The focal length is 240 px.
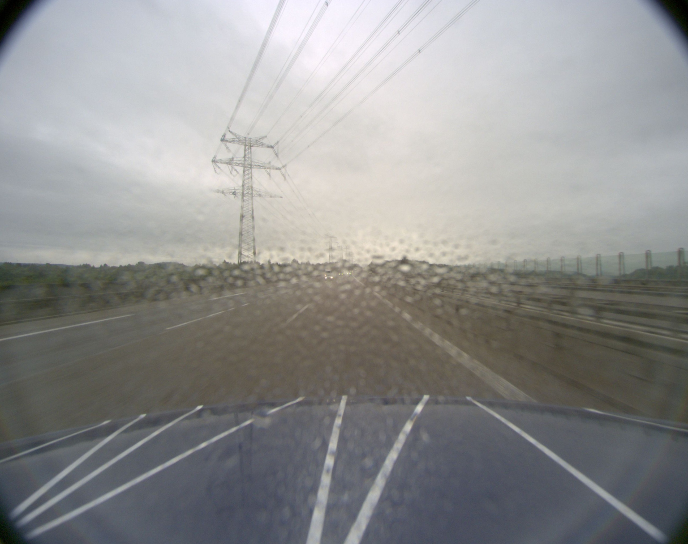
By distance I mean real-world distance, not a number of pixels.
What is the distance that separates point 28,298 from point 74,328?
6.27 metres

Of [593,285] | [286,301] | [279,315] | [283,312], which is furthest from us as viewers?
[593,285]

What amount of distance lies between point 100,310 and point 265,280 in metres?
27.9

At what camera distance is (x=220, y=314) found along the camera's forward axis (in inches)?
432

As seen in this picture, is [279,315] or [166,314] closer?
[279,315]

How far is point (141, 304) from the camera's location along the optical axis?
15.5 metres

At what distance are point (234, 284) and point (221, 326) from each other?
2382cm

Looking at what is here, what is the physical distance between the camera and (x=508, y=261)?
126 feet

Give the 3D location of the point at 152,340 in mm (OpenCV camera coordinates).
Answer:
(-5393, 1830, 6746)

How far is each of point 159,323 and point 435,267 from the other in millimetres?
70008

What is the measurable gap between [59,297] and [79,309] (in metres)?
1.20

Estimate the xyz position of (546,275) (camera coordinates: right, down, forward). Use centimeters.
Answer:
(2559, 11, 3077)

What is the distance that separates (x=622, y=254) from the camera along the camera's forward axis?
73.7 ft

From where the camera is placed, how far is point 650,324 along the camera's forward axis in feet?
16.5

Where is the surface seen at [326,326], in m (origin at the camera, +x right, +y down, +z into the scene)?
(-0.61, 1.63, 7.68)

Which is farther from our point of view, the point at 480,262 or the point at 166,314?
the point at 480,262

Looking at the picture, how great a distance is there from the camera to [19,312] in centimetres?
1077

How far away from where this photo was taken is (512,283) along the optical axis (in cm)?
3704

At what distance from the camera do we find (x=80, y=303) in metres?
13.9

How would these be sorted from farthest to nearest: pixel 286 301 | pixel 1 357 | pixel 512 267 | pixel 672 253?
pixel 512 267
pixel 672 253
pixel 286 301
pixel 1 357

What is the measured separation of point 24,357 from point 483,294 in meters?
14.3

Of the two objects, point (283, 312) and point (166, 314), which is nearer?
point (283, 312)

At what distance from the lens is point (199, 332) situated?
7.39 meters
